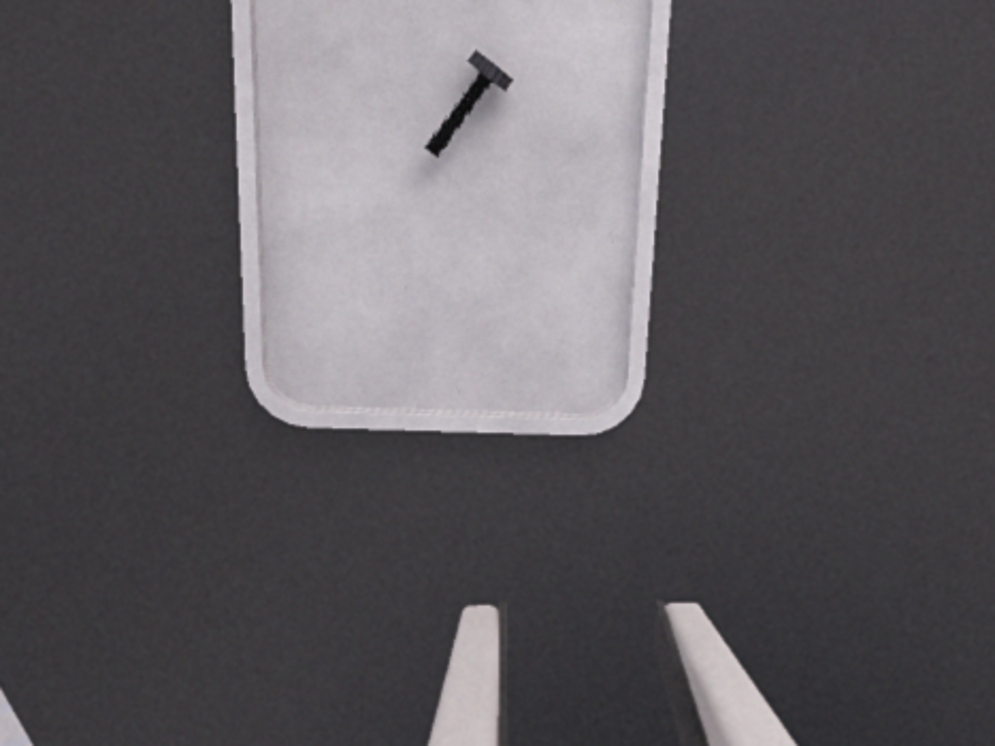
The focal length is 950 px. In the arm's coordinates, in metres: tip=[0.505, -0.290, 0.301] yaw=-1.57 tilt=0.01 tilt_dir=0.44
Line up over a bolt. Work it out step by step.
Bolt: at (467, 101)
Where the gripper would land: (531, 276)
Error right in the picture ≈ -0.025 m
Error up in the picture ≈ 0.073 m
Picture right, in the arm's axes = (cos(yaw), sin(yaw)) = (cos(-1.57), sin(-1.57)) = (0.001, -1.000)
Picture up, in the arm's axes = (-sin(yaw), cos(yaw)) = (1.000, 0.001)
Move = error right × picture right + error up × picture up = -0.025 × (0.001, -1.000) + 0.073 × (1.000, 0.001) = (0.073, 0.025) m
Target = tip + move = (0.505, -0.290) + (0.073, 0.025) = (0.578, -0.265) m
Distance to move = √(0.073² + 0.025²) = 0.077 m
Lined up before moving (within 0.02 m)? 0.077 ≥ 0.02, so no
